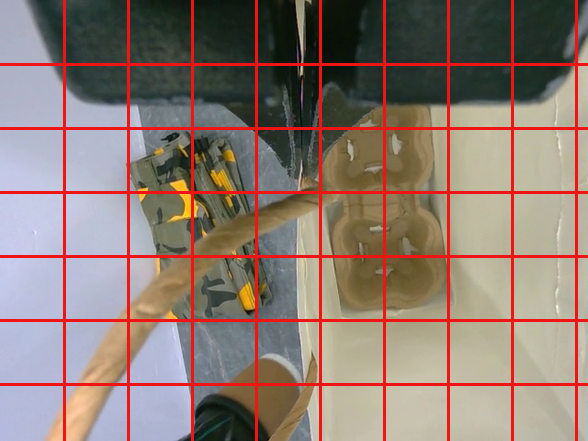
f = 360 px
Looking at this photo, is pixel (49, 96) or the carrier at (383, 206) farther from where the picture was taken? Pixel (49, 96).
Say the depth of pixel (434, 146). 33.4 cm.
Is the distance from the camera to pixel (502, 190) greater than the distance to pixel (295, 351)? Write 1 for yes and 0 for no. 0
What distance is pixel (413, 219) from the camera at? 35.1 cm.
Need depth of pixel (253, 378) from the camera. 36.7 cm.
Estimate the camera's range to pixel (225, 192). 53.2 cm.
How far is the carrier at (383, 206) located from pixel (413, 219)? 3.3 cm.
